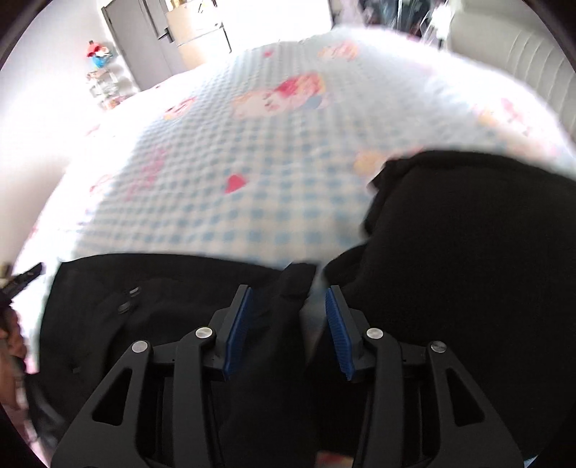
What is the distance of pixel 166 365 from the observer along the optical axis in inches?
2.34

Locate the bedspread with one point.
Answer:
[252,187]
